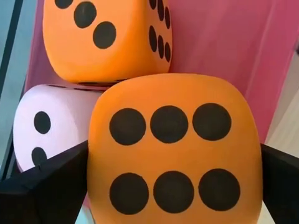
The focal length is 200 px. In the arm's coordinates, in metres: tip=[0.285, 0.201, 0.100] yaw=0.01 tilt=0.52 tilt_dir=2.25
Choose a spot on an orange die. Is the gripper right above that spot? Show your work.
Orange die: at (103, 37)
Where the gripper would land: (167, 148)
Error right in the picture ~ -0.039 m
Error up in the picture ~ 0.067 m
Picture right, in the arm's axes = (cos(yaw), sin(yaw)) = (cos(0.01), sin(0.01)) = (1.000, 0.010)
Picture up, in the arm's axes = (-sin(yaw), cos(yaw)) = (-0.010, 1.000)
Move = error right * picture right + error up * picture up = -0.039 * (1.000, 0.010) + 0.067 * (-0.010, 1.000) = (-0.040, 0.067) m
Goal = tip + move = (0.285, 0.201) + (-0.040, 0.067) = (0.245, 0.268) m
Length of the move = sqrt((-0.040)**2 + 0.067**2) = 0.078 m
Lined up (within 0.02 m)? 0.078 >= 0.02, so no
